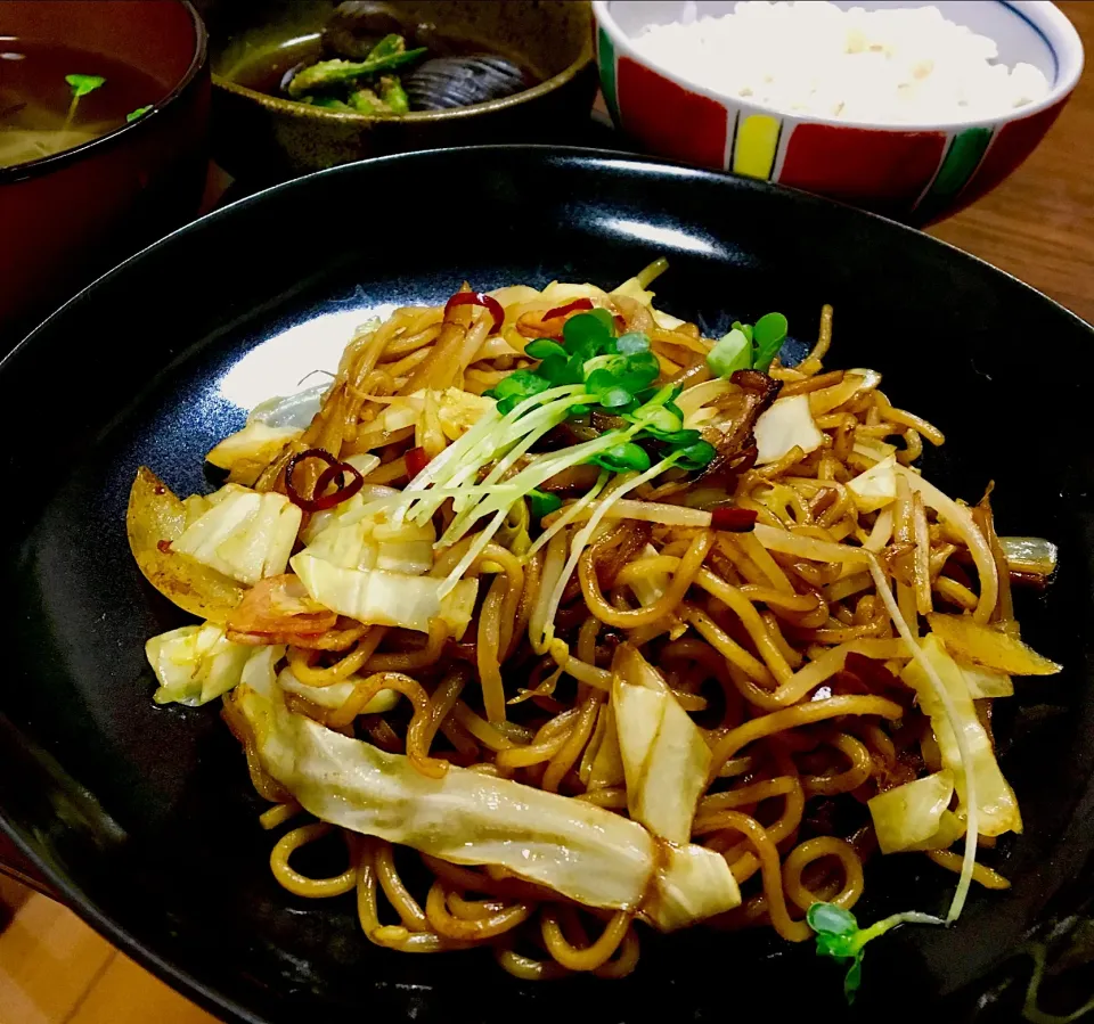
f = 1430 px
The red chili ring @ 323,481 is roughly 0.015 m across.
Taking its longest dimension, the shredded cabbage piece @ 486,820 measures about 0.089 m.
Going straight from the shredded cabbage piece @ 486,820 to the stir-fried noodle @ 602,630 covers 0.041 m.
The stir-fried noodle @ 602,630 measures 0.160 m across.
